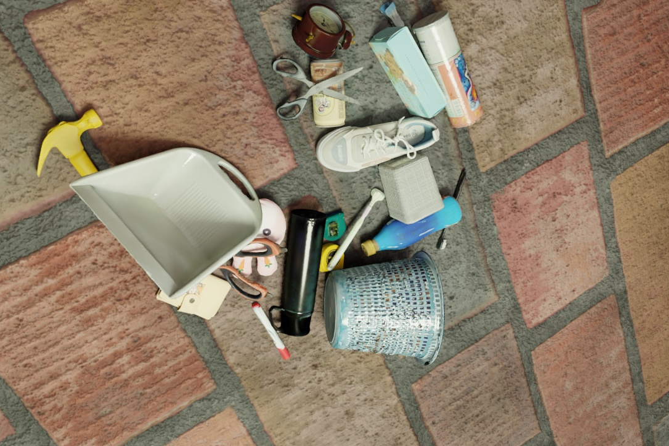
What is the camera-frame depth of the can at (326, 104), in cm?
102.0
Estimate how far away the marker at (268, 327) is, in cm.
113.6
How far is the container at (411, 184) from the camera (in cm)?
112.5
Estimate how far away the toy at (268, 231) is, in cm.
104.9
